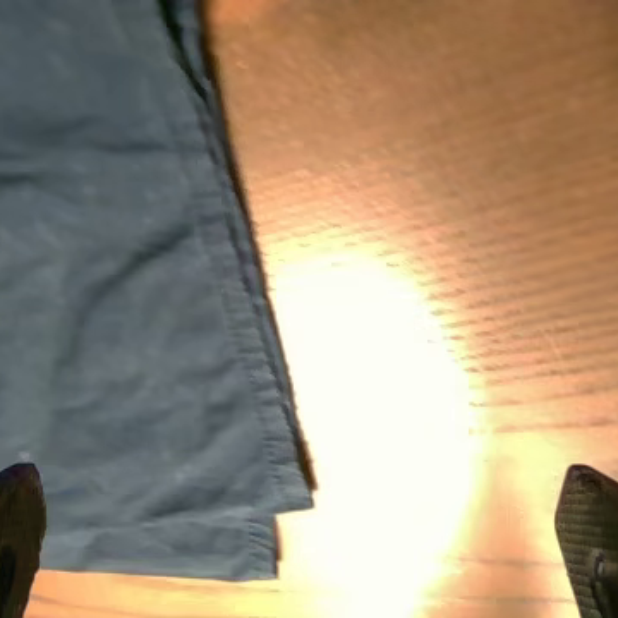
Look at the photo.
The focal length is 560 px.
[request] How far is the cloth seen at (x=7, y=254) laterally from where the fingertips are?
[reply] My estimate is 12.1 centimeters left.
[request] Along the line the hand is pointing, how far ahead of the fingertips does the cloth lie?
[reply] Roughly 14.4 centimeters.
